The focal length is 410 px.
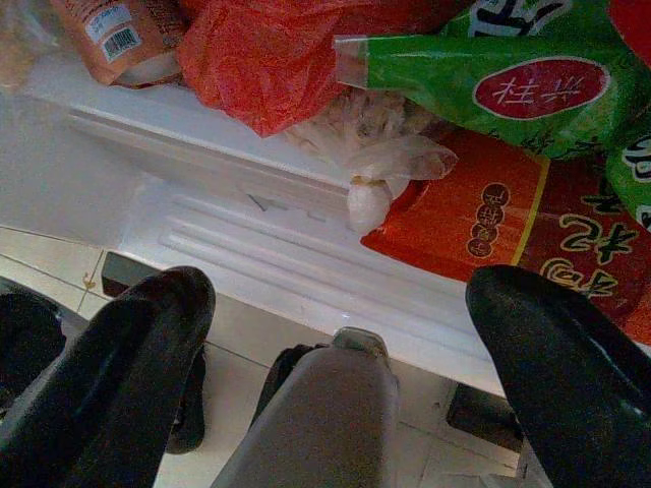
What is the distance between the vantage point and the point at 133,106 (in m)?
0.248

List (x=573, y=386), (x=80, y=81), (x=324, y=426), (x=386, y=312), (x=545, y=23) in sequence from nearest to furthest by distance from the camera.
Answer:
(x=573, y=386) → (x=545, y=23) → (x=324, y=426) → (x=80, y=81) → (x=386, y=312)

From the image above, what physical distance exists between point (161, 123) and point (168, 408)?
0.203 metres

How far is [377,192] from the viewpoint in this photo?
180 mm

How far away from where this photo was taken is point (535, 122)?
0.134 metres

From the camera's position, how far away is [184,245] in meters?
0.507

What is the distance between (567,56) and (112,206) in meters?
0.496

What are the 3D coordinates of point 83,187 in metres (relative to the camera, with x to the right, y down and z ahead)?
(-0.259, -0.054, 0.444)

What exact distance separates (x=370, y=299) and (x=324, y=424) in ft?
0.990

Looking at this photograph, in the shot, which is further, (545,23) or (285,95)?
(285,95)

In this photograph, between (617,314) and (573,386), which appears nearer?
(573,386)

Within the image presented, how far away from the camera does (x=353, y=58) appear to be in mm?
130

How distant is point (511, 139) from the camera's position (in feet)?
0.466

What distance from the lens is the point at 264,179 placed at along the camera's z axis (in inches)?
10.44

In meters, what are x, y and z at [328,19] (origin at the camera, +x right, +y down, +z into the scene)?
(0.001, -0.075, 0.143)

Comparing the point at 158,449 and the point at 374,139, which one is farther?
the point at 374,139

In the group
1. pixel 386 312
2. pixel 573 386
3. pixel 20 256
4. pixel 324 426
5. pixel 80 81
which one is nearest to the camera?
pixel 573 386

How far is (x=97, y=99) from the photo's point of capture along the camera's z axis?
253 millimetres

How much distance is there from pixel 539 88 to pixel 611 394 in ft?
0.319

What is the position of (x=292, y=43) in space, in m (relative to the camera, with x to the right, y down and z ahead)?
(-0.012, -0.072, 0.153)

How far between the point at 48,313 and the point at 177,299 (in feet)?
1.275

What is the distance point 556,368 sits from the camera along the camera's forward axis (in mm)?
70
